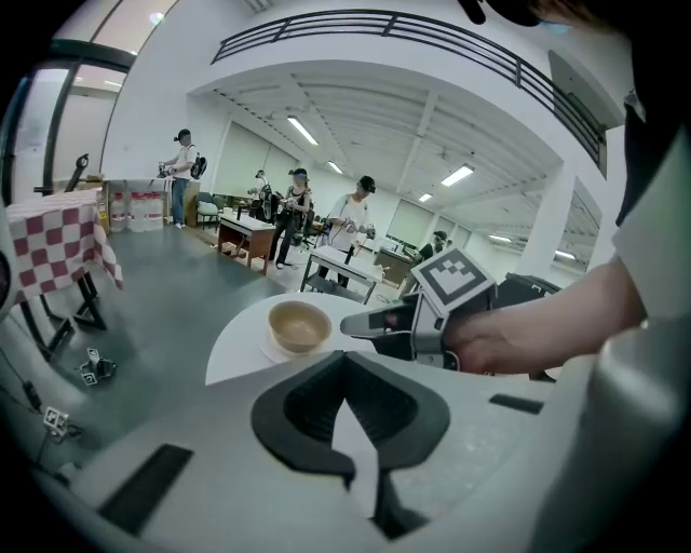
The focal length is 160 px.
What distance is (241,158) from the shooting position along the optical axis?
3163 mm

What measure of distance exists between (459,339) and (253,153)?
5264mm

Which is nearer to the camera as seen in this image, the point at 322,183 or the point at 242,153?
the point at 242,153

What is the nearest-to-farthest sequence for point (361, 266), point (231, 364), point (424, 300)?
1. point (424, 300)
2. point (231, 364)
3. point (361, 266)

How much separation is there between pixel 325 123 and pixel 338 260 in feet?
10.41

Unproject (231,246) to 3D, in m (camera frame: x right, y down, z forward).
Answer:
(-1.609, -0.394, 2.059)

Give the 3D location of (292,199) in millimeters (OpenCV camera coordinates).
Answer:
(-752, -1098, 2201)

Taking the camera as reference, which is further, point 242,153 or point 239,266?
point 242,153

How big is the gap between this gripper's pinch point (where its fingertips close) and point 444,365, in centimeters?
11.0

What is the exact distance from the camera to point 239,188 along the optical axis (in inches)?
142.06

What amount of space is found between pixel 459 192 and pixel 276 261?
180.79 inches

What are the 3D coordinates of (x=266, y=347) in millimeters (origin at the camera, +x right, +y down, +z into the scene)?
(-133, 126, 251)

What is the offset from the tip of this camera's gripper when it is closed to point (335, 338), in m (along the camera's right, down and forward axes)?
(-0.026, 0.089, 0.234)

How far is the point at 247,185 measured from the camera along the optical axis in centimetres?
382.6

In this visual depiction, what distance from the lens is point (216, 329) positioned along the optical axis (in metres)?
0.92

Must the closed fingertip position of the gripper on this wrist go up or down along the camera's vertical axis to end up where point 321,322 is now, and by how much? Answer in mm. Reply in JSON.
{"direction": "down", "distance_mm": 46}

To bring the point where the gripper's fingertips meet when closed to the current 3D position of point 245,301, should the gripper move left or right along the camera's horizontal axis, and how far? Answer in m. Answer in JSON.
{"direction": "left", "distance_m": 0.851}

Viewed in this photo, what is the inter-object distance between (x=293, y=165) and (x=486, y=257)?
25.215 feet

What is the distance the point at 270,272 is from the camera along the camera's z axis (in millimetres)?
2332

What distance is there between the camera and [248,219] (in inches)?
69.80

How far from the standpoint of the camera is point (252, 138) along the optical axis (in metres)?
3.09

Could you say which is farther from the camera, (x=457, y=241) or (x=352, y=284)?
(x=457, y=241)

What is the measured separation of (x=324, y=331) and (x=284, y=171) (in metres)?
6.24

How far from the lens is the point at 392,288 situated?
370.1cm

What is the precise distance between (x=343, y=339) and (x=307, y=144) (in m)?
5.53

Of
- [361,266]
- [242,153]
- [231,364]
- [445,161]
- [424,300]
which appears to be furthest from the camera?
[242,153]

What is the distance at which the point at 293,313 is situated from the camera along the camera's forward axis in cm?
32.3
